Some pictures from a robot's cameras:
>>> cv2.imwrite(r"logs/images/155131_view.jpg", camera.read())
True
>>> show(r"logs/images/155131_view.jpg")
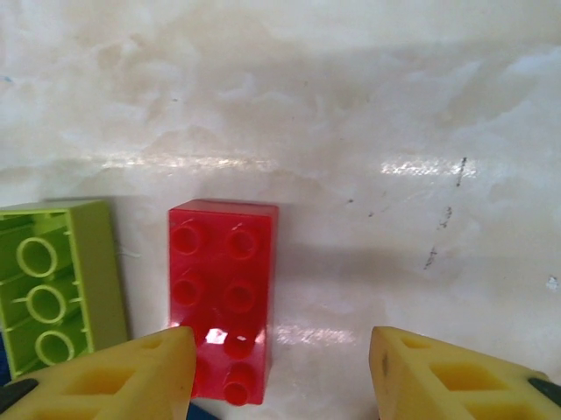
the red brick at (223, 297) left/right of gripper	left
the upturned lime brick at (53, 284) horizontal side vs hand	left
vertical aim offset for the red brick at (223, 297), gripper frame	up: 0.5 centimetres
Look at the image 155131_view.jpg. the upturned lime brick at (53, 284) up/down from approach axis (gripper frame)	up: 0.3 centimetres
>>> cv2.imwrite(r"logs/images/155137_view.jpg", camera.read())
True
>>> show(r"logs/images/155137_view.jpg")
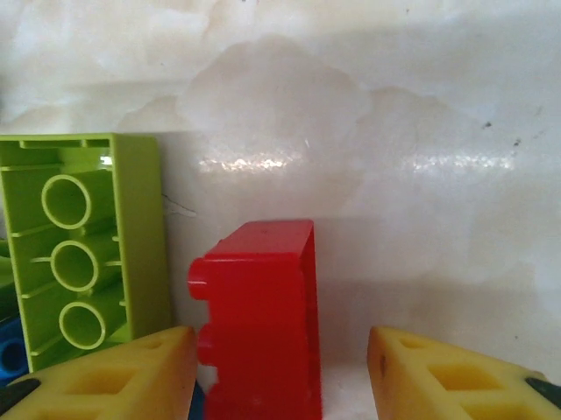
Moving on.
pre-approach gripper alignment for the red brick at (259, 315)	left: 0.5 centimetres / up: 2.4 centimetres
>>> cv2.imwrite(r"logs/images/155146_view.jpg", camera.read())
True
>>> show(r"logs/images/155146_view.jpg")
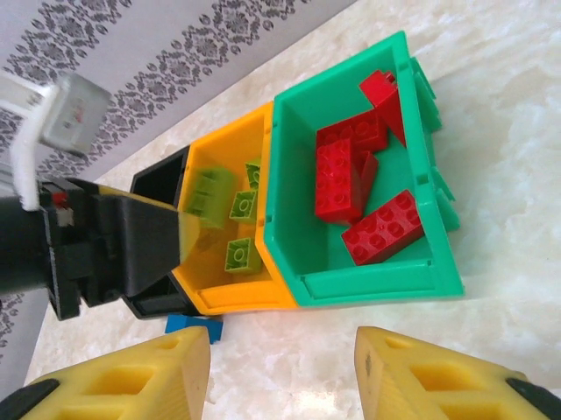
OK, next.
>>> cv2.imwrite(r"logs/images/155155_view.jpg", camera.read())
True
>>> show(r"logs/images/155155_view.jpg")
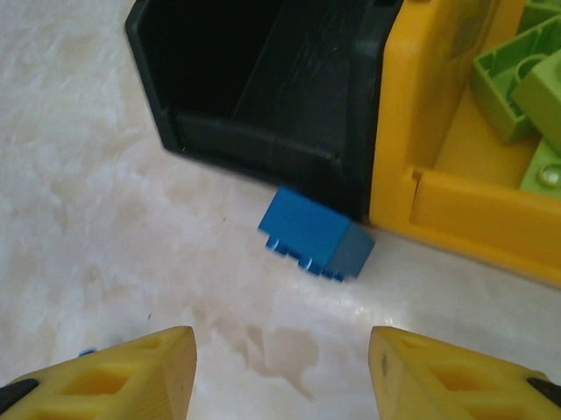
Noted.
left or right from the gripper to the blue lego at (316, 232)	right
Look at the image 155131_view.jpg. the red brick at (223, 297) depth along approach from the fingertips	1.3 centimetres
